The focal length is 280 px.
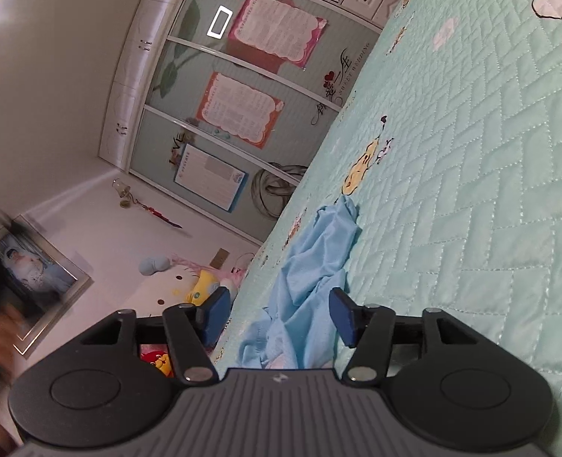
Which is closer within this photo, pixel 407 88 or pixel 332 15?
pixel 407 88

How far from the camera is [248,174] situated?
216.6cm

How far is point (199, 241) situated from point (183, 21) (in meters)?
1.781

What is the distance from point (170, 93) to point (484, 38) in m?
2.314

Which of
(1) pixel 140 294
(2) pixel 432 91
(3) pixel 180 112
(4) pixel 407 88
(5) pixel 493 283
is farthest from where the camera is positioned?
(3) pixel 180 112

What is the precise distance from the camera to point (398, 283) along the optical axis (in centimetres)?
12.8

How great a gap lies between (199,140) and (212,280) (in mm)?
1284

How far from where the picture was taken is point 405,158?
0.634 feet

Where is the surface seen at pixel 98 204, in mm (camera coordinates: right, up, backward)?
(-1500, 199, -1942)

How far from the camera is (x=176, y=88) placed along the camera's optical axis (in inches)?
75.74

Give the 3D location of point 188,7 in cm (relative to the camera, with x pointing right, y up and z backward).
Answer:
(-70.7, 167.4, -153.7)

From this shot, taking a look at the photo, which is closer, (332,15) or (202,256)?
(332,15)

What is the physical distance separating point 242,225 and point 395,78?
7.001ft

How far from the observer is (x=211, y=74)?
1.822 m

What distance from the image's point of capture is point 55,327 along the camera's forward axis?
3.671 feet

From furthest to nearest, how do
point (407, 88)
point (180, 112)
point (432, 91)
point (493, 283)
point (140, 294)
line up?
1. point (180, 112)
2. point (140, 294)
3. point (407, 88)
4. point (432, 91)
5. point (493, 283)

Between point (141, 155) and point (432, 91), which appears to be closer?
point (432, 91)

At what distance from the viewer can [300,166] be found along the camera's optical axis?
81.30 inches

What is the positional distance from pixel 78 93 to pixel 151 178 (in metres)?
1.066

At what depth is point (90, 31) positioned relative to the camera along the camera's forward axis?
1.302 meters

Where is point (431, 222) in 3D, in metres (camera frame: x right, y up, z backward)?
(0.074, 0.003, -0.124)

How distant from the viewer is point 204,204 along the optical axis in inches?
93.81

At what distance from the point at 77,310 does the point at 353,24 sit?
2.474 m
